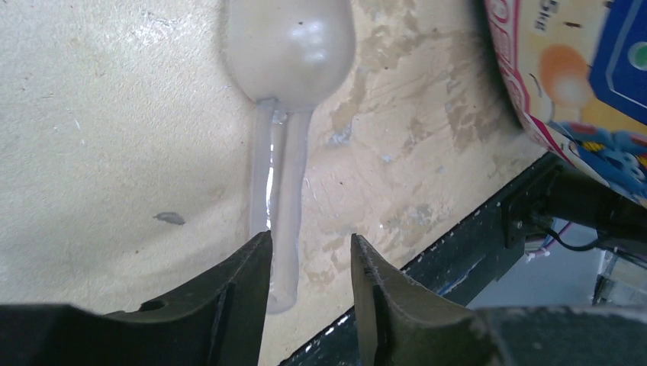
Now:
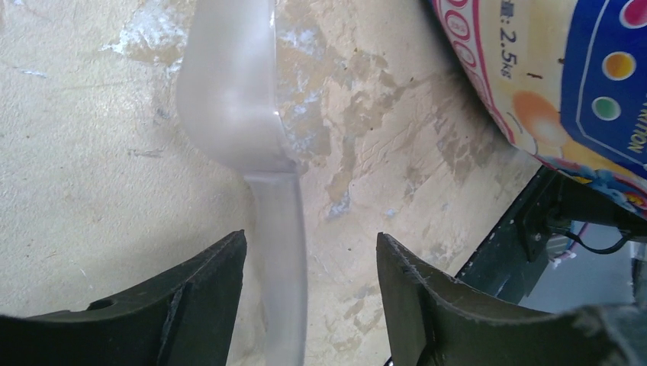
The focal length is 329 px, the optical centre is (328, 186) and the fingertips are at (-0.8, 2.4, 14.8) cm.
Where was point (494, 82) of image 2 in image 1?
[524, 38]
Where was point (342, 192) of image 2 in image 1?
[345, 123]
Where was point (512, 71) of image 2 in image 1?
[548, 21]
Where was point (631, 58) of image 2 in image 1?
out of view
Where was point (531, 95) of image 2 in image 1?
[563, 48]
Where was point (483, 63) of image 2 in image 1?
[517, 15]
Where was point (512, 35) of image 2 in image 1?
out of view
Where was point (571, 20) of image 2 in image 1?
out of view
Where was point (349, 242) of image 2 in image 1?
[342, 175]
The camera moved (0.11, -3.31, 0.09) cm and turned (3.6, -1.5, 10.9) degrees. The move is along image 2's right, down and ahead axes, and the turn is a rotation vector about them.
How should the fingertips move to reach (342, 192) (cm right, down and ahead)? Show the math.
In image 1: (345, 123)
Lens distortion: small
Corrected for the turn = (345, 123) rotated by (-3.6, 1.5, -10.9) degrees = (343, 141)
Parallax in y = 141 - 192 = -51 px
Pixels from centre = 141 - 186 = -45 px
Depth = (focal length * move down - pixels from centre * move ahead) / parallax = (329 * (-3.31) - (-45) * 0.09) / (-51) = (-1088.99 - (-4.05)) / (-51) = -1084.94 / (-51) = 21.3 cm
Right of the camera = (x - centre x) * depth / focal length = (342 - 328) * 21.3 / 329 = 0.9 cm
Down from the camera = (y - centre y) * depth / focal length = (192 - 186) * 21.3 / 329 = 0.4 cm
From the fingertips = (right, down, depth) - fingertips = (0.9, 0.4, 21.3) - (-0.8, 2.4, 14.8) = (1.7, -2.0, 6.5) cm
Between the fingers? no
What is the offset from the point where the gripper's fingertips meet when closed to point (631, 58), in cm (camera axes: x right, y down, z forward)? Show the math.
In image 1: out of view, so can't triangulate
Estimated depth ≈ 13.3 cm
Right of the camera ≈ 12.4 cm
Down from the camera ≈ -5.2 cm
From the fingertips = (right, down, depth) - fingertips = (12.4, -5.2, 13.3) - (-0.8, 2.4, 14.8) = (13.2, -7.6, -1.5) cm
Between the fingers? no
